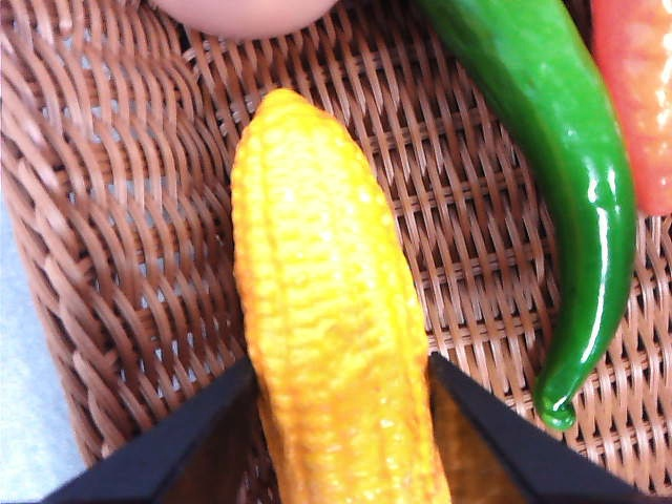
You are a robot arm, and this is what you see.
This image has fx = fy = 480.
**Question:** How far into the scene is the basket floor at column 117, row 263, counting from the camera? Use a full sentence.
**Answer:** Relative to the camera, the basket floor at column 117, row 263 sits at a depth of 113 millimetres.

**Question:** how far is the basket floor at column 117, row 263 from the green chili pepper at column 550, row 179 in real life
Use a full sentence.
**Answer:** From the green chili pepper at column 550, row 179 to the basket floor at column 117, row 263 it is 113 millimetres.

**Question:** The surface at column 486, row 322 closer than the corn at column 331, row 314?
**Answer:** no

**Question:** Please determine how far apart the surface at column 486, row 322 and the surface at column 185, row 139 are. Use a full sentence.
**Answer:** In the real scene, the surface at column 486, row 322 and the surface at column 185, row 139 are separated by 108 millimetres, point to point.

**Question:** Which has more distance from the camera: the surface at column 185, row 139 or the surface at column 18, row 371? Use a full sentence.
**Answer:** For the surface at column 18, row 371 versus the surface at column 185, row 139, the deeper object is the surface at column 18, row 371.

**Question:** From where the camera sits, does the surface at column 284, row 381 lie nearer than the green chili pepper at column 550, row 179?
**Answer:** yes

